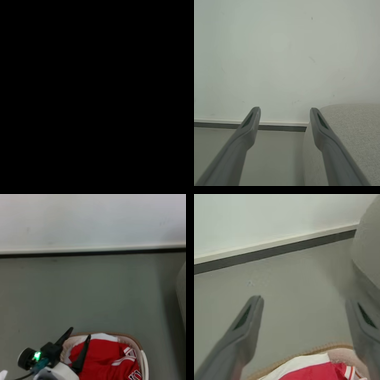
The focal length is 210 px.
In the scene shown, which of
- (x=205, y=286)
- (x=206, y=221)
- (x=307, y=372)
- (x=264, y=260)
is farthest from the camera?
(x=264, y=260)

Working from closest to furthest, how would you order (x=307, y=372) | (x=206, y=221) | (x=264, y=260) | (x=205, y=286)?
1. (x=307, y=372)
2. (x=206, y=221)
3. (x=205, y=286)
4. (x=264, y=260)

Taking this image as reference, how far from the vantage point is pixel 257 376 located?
34.0cm

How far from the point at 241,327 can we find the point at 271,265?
672 millimetres

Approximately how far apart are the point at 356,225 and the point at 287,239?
0.306 m

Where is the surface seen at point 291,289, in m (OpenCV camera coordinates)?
(0.017, 0.009, 0.675)

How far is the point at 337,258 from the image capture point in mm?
806

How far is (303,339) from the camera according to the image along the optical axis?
55.2 cm

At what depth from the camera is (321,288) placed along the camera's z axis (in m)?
0.685

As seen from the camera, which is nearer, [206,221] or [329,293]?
[206,221]

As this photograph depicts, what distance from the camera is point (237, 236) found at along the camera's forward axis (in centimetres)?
66.1

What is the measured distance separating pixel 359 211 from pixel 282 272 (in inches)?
15.39

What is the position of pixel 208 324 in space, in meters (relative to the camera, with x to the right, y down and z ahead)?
(-0.214, 0.104, 0.571)

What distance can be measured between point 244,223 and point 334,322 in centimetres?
40.8

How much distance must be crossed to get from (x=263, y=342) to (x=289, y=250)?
37.9cm

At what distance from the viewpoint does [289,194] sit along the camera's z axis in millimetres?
628

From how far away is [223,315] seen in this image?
595mm

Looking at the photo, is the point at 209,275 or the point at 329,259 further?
the point at 329,259

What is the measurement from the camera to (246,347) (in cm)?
8.6

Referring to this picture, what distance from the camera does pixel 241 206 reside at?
23.45 inches

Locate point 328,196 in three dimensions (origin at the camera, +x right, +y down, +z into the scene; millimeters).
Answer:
(141, -309, 684)

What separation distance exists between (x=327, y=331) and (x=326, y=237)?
40.7 centimetres
